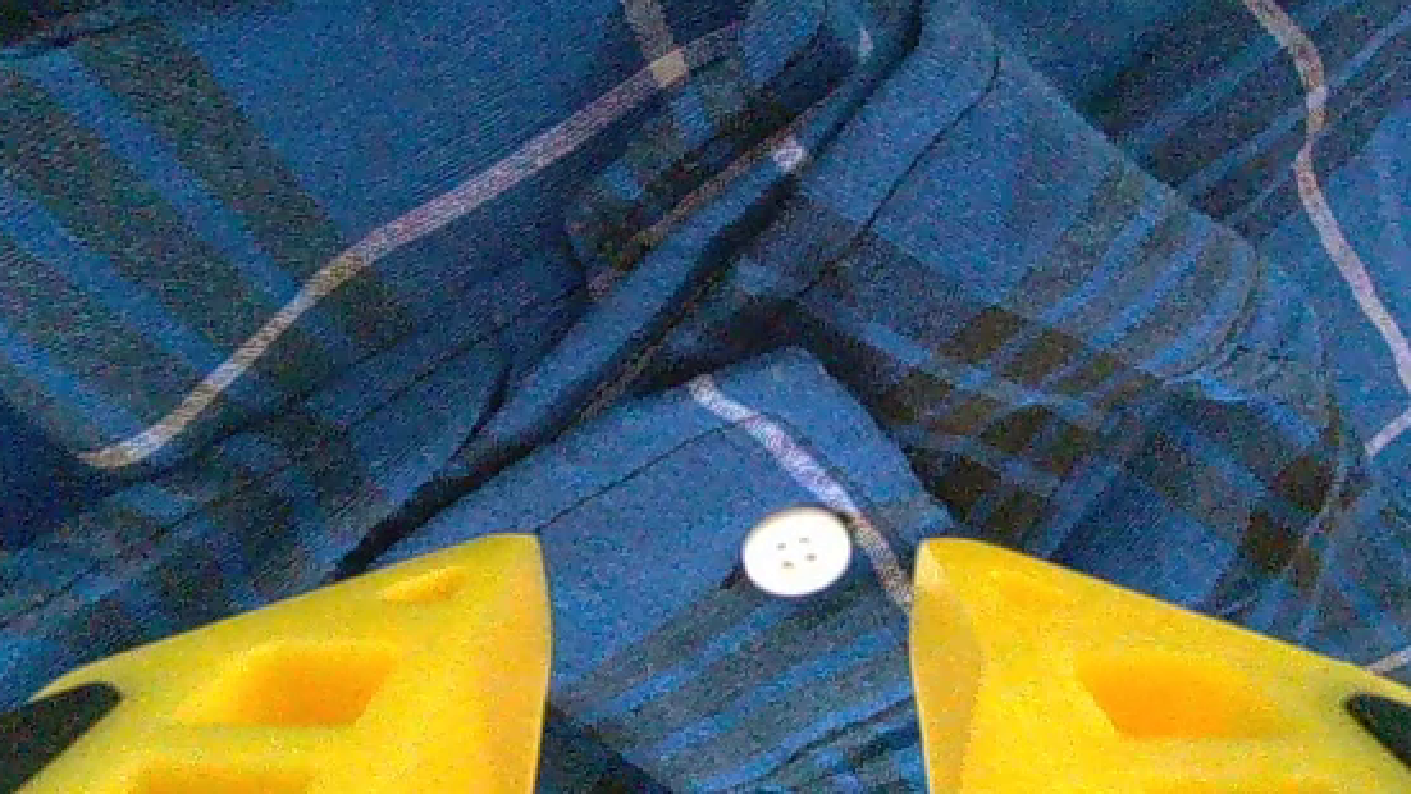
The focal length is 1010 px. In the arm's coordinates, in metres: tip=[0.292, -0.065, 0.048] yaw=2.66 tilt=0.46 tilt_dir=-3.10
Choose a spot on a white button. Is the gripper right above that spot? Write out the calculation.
White button: at (795, 554)
Where the gripper would land: (668, 501)
Error right in the picture: about 0.013 m
Error up in the picture: about -0.008 m
Picture right, in the arm's axes = (cos(yaw), sin(yaw)) = (cos(2.66), sin(2.66)) = (-0.886, 0.463)
Picture up, in the arm's axes = (-sin(yaw), cos(yaw)) = (-0.463, -0.886)
Move = error right * picture right + error up * picture up = 0.013 * (-0.886, 0.463) + (-0.008) * (-0.463, -0.886) = (-0.008, 0.013) m
Target = tip + move = (0.292, -0.065) + (-0.008, 0.013) = (0.284, -0.052) m
Distance to move = sqrt((-0.008)^2 + 0.013^2) = 0.015 m
Lined up (within 0.02 m)? 0.015 < 0.02, so yes
